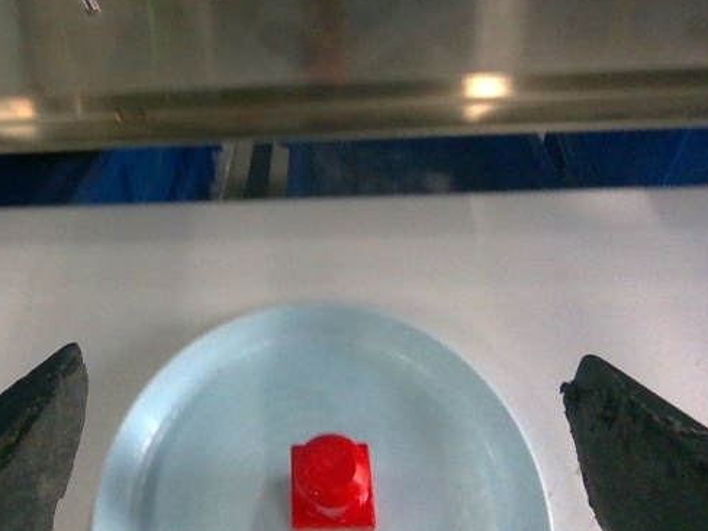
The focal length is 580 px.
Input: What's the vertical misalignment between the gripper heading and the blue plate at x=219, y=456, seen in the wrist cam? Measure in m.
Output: 0.145 m down
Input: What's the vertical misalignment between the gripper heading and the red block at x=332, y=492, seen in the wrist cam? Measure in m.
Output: 0.105 m down
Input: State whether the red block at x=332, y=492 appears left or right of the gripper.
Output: Right
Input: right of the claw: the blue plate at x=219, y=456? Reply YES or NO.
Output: NO
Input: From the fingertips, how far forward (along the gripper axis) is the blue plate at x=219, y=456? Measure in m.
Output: 0.096 m
